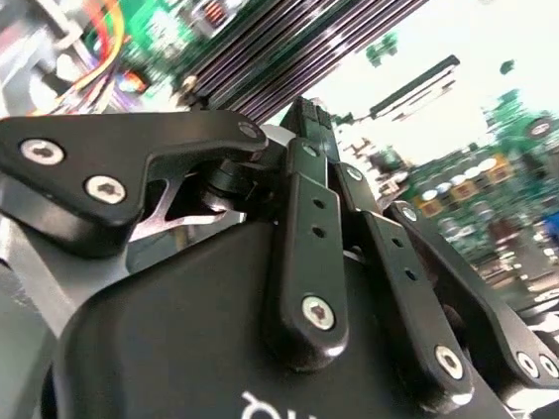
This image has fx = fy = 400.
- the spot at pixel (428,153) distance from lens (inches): 7
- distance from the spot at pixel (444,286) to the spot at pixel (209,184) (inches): 3
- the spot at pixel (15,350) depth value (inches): 7
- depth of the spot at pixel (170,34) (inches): 6
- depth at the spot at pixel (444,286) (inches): 4
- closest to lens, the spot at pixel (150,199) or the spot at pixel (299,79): spot at pixel (150,199)
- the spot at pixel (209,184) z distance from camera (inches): 5
